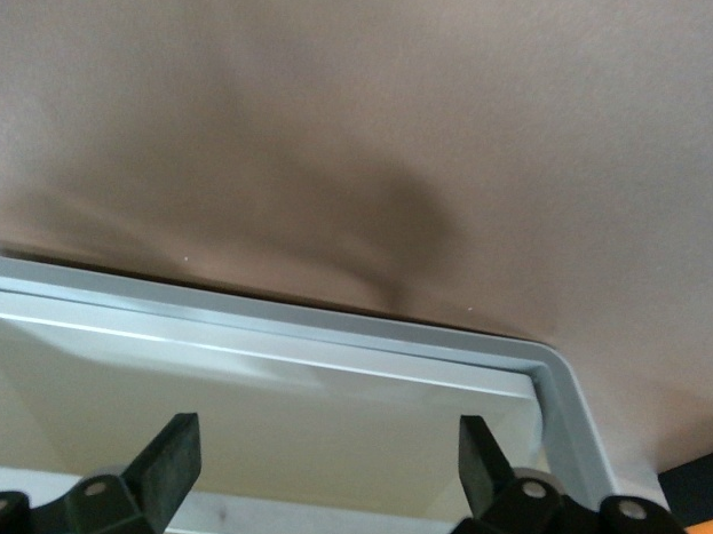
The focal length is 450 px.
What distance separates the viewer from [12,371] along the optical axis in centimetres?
20.2

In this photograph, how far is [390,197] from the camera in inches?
6.31

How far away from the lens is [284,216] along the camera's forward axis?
0.559 feet

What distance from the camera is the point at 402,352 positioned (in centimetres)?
19.4

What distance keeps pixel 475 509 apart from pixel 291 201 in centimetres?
11.8

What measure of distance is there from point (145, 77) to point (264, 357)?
0.361 ft

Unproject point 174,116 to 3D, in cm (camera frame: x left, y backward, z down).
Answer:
(6.0, -14.6, -5.0)

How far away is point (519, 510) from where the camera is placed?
9.7 cm

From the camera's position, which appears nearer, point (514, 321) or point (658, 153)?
point (658, 153)

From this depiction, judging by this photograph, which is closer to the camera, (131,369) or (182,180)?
(182,180)

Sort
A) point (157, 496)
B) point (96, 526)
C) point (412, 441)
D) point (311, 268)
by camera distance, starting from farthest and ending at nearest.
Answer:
point (412, 441) → point (311, 268) → point (157, 496) → point (96, 526)

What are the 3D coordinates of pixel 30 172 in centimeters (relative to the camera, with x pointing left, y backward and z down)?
(12.3, -16.6, -3.6)

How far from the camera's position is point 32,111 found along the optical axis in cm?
14.9

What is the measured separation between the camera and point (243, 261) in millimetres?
187

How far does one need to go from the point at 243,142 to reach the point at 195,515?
0.121 m

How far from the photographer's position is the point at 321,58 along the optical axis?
0.131 m

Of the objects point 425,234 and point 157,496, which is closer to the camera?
point 157,496

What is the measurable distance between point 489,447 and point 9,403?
234mm

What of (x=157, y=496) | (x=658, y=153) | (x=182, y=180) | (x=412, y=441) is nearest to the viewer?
(x=157, y=496)

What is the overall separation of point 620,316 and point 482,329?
0.191 feet

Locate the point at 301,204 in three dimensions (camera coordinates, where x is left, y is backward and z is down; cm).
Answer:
(2.0, -16.6, -2.3)

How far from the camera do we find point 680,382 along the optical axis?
215 mm

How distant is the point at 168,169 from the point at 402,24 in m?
0.095
